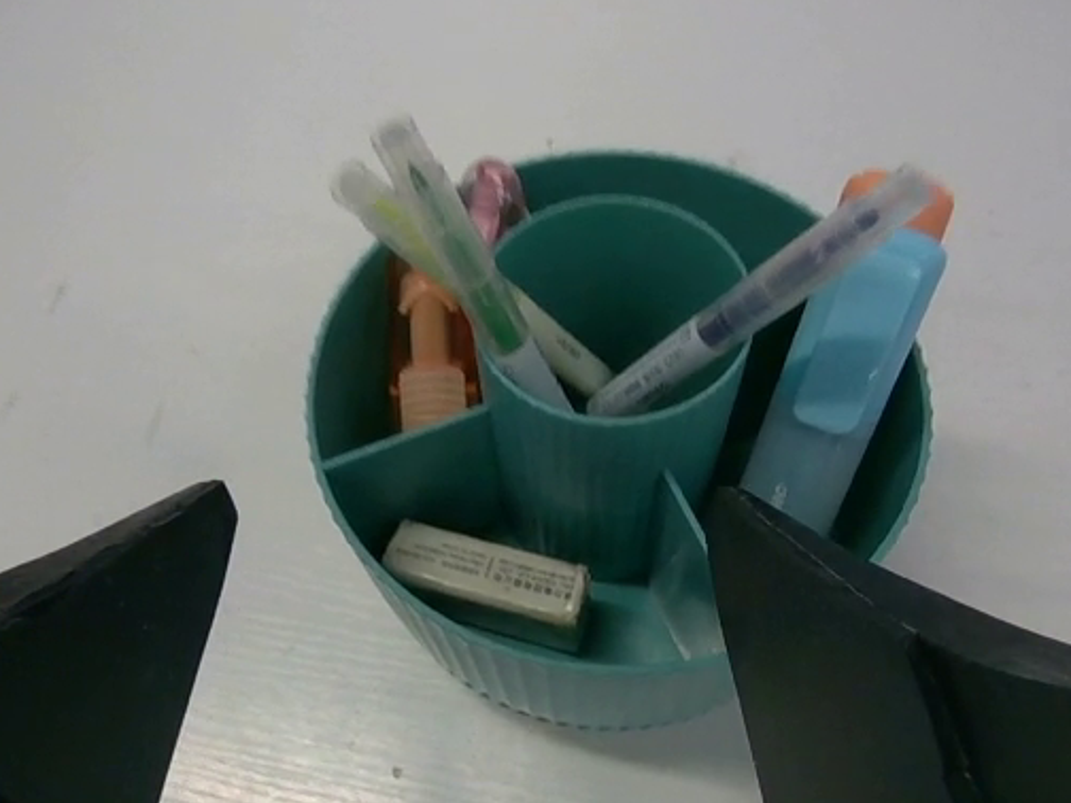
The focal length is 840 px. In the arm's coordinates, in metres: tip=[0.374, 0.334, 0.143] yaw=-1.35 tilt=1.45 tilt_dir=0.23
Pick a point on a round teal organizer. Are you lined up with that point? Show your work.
Round teal organizer: at (362, 459)
Where the gripper would land, going straight down: (511, 638)
Offset right in the picture ≈ -0.030 m
Offset up in the picture ≈ 0.029 m
Picture right, in the arm's axes = (cos(yaw), sin(yaw)) = (cos(-1.35), sin(-1.35)) = (0.219, -0.976)
Picture up, in the arm's axes = (-sin(yaw), cos(yaw)) = (0.976, 0.219)
Move = offset right * picture right + offset up * picture up = -0.030 * (0.219, -0.976) + 0.029 * (0.976, 0.219) = (0.022, 0.036) m
Goal = tip + move = (0.374, 0.334) + (0.022, 0.036) = (0.396, 0.370) m
Length of the move = sqrt(0.022^2 + 0.036^2) = 0.042 m
Lined up (within 0.02 m)? 0.042 >= 0.02, so no
